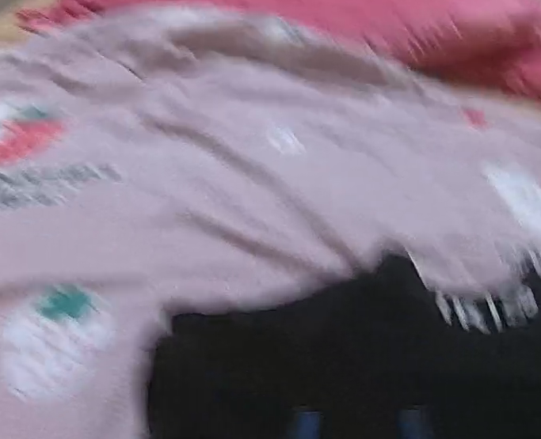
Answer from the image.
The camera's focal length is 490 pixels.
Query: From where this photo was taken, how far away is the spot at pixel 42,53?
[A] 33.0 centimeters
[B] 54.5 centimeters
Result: [B]
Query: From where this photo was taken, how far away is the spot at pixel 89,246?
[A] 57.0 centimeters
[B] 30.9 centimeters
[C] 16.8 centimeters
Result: [B]
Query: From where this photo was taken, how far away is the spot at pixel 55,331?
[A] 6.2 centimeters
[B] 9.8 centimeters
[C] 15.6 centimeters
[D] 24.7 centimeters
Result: [D]
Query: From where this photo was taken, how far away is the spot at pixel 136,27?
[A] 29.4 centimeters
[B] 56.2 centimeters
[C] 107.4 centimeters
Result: [B]
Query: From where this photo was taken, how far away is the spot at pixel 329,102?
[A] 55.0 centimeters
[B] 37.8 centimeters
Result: [A]
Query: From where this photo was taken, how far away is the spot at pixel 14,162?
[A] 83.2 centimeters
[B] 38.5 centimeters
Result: [B]
